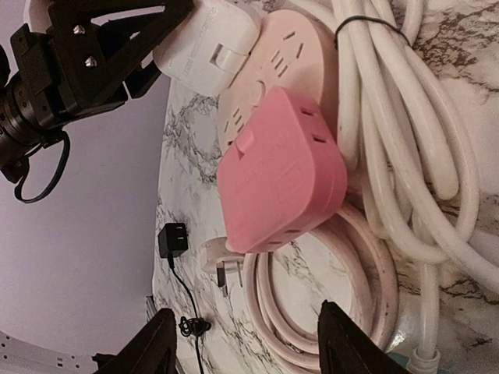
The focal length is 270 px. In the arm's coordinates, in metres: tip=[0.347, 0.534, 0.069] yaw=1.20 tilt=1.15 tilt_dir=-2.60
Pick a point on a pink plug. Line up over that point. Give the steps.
Pink plug: pixel (283, 171)
Where the gripper would land: (341, 295)
Gap right in the image: about 0.016 m (measured parallel to the ground, though from here the point appears left of the landing spot)
Gap up in the image: about 0.056 m
Image right, in the arm's axes = (cos(yaw), sin(yaw)) = (cos(1.20), sin(1.20)) = (0.362, 0.932)
Image up, in the arm's axes = (-sin(yaw), cos(yaw)) = (-0.932, 0.362)
Move = gap right * image right + gap up * image up = 0.016 * (0.362, 0.932) + 0.056 * (-0.932, 0.362) = (-0.046, 0.035) m
New position = tip + move = (0.347, 0.534) + (-0.046, 0.035) = (0.301, 0.569) m
Length of the move = sqrt((-0.046)^2 + 0.035^2) = 0.058 m
Lined up to begin with (within 0.02 m)? 0.058 >= 0.02, so no
